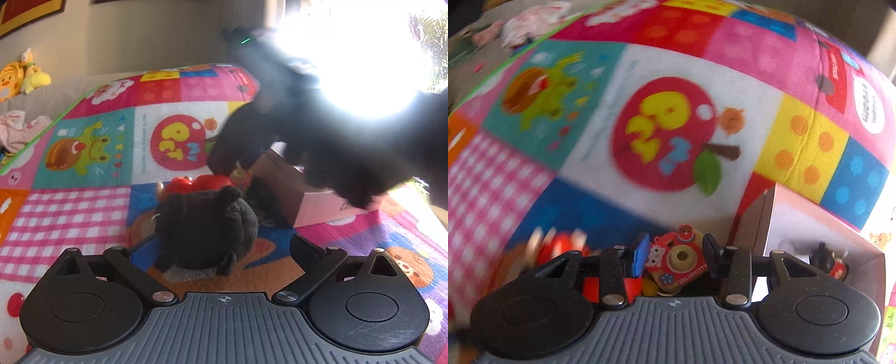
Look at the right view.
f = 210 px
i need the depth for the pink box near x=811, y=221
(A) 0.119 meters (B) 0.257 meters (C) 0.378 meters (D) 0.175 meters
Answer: (D)
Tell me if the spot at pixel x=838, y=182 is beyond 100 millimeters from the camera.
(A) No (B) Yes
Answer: (B)
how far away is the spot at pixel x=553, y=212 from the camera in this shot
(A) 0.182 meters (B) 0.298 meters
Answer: (A)
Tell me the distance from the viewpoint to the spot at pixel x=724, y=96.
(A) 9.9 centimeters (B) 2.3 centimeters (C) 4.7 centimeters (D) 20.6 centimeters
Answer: (D)
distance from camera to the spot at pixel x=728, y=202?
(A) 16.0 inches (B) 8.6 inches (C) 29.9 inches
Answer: (B)
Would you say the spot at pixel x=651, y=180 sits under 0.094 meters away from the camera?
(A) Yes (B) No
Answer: (B)
